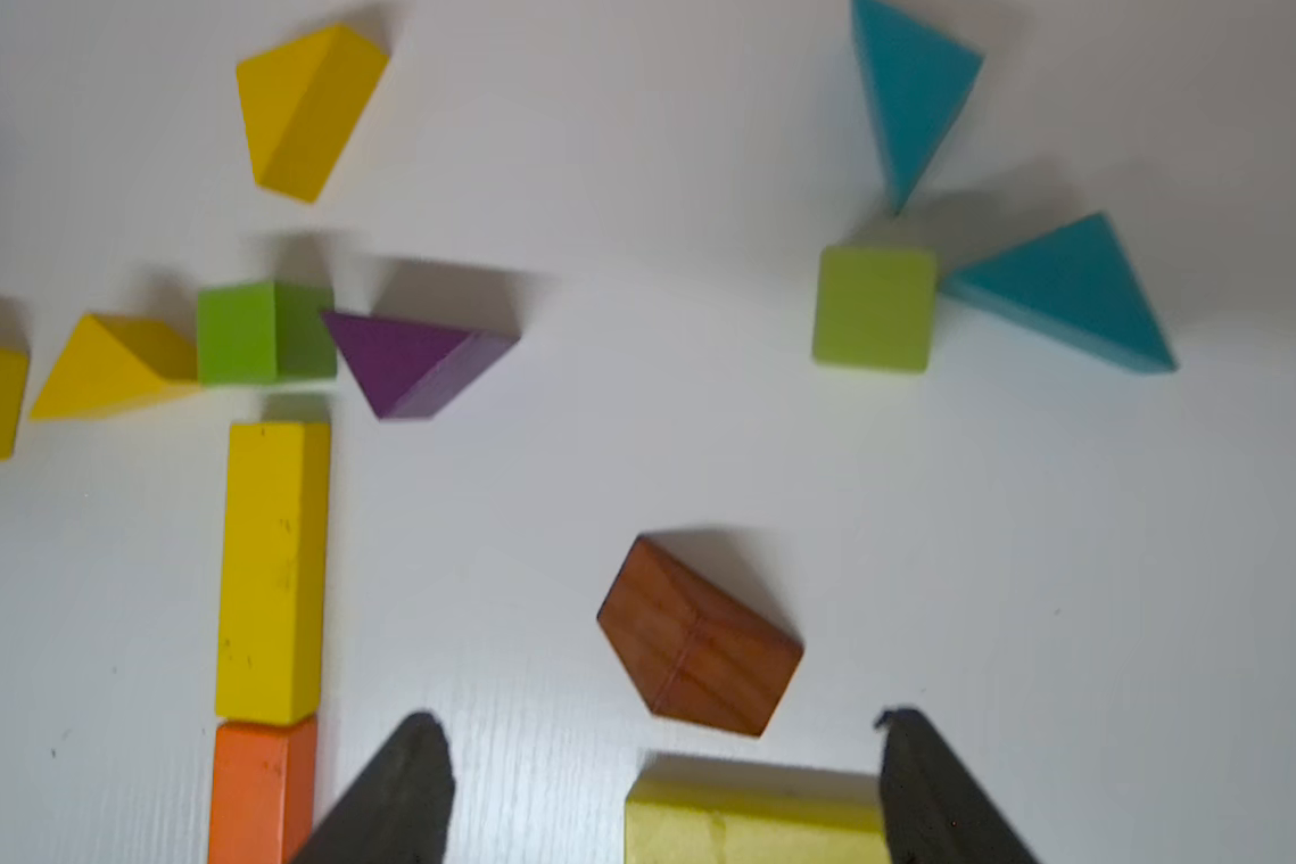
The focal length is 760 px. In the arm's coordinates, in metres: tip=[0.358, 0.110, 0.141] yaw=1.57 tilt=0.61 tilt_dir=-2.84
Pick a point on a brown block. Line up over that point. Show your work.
Brown block: at (707, 661)
Where the gripper would land: (750, 559)
Error right in the picture ≈ -0.010 m
Error up in the picture ≈ -0.021 m
Picture right, in the arm's axes = (cos(yaw), sin(yaw)) = (cos(1.57), sin(1.57)) = (0.001, 1.000)
Picture up, in the arm's axes = (-sin(yaw), cos(yaw)) = (-1.000, 0.001)
Move = error right * picture right + error up * picture up = -0.010 * (0.001, 1.000) + (-0.021) * (-1.000, 0.001) = (0.021, -0.010) m
Target = tip + move = (0.358, 0.110) + (0.021, -0.010) = (0.379, 0.100) m
Length of the move = sqrt(0.021^2 + (-0.010)^2) = 0.023 m
Lined up already (within 0.02 m)? 0.023 >= 0.02, so no
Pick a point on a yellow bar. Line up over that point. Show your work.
Yellow bar: at (274, 453)
Where the gripper would land: (750, 559)
Error right in the picture ≈ -0.156 m
Error up in the picture ≈ 0.028 m
Picture right, in the arm's axes = (cos(yaw), sin(yaw)) = (cos(1.57), sin(1.57)) = (0.001, 1.000)
Picture up, in the arm's axes = (-sin(yaw), cos(yaw)) = (-1.000, 0.001)
Move = error right * picture right + error up * picture up = -0.156 * (0.001, 1.000) + 0.028 * (-1.000, 0.001) = (-0.028, -0.156) m
Target = tip + move = (0.358, 0.110) + (-0.028, -0.156) = (0.330, -0.046) m
Length of the move = sqrt((-0.028)^2 + (-0.156)^2) = 0.158 m
Lined up already (within 0.02 m)? 0.158 >= 0.02, so no
